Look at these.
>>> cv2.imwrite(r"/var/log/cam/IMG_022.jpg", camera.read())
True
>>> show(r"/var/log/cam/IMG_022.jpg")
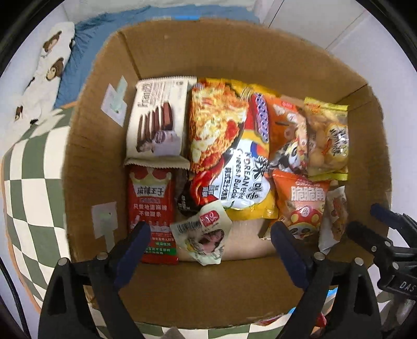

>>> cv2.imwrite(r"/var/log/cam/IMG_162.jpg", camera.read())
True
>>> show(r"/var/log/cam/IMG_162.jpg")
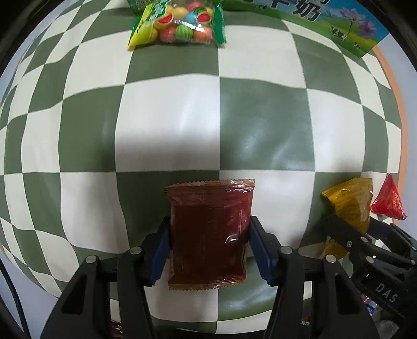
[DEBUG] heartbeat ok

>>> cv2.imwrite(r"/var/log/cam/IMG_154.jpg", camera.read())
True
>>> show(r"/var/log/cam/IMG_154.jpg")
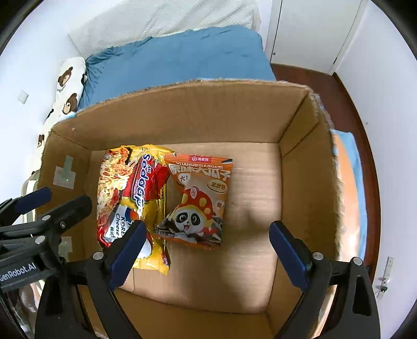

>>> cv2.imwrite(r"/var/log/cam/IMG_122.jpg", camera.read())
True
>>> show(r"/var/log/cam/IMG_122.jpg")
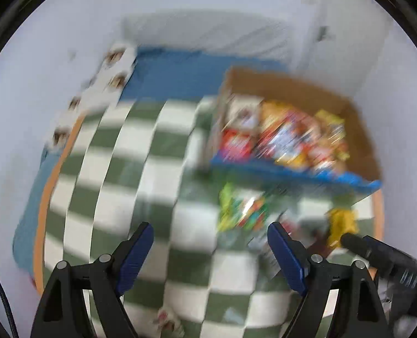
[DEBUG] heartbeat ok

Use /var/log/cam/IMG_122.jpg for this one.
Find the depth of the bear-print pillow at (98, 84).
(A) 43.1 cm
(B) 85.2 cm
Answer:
B
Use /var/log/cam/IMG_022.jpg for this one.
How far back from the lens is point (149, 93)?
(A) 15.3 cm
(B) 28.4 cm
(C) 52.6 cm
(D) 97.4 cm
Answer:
A
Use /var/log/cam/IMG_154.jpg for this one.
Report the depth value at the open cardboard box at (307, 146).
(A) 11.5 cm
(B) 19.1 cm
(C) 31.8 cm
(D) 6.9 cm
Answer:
A
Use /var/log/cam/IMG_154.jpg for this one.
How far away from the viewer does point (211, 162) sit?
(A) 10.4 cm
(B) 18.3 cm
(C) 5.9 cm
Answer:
B
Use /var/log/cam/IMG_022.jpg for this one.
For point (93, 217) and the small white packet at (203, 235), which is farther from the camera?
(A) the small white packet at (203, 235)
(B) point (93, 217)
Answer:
A
